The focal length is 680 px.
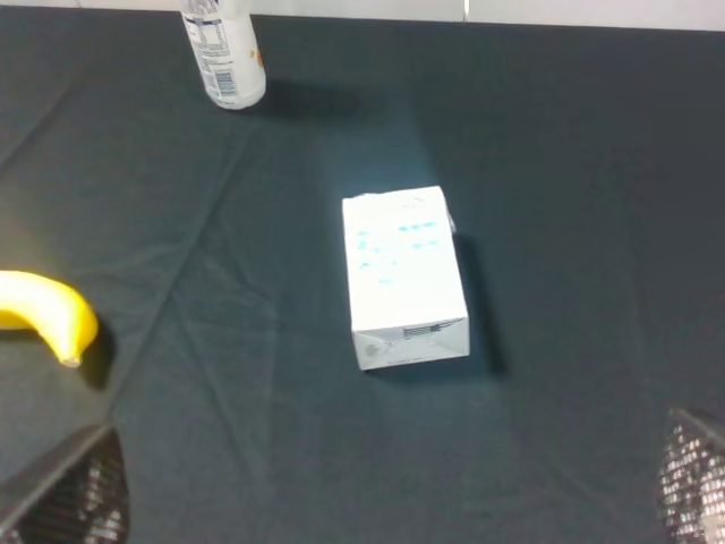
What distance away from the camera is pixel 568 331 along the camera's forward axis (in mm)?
422

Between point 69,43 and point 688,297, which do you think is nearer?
point 688,297

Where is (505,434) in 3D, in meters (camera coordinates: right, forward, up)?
(0.082, 0.383, -0.088)

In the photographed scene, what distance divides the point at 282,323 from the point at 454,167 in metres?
0.186

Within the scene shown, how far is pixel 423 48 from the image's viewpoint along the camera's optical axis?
0.621 m

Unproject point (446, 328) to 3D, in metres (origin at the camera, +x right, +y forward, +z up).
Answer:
(0.048, 0.374, -0.028)

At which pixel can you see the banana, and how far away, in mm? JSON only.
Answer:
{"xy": [45, 316], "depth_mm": 405}

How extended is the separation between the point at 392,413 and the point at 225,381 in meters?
0.104

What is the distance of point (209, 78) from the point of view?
0.540 metres

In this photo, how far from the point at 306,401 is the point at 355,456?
0.148ft

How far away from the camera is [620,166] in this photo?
508 millimetres

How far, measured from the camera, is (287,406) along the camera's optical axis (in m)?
0.403

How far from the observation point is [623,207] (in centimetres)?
48.2

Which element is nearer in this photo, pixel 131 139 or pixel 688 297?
pixel 688 297

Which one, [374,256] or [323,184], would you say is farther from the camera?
[323,184]

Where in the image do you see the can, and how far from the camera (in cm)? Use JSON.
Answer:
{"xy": [224, 51], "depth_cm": 51.4}

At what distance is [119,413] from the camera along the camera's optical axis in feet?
1.337

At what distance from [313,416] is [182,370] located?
0.293 feet

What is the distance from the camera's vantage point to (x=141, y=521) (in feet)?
1.203
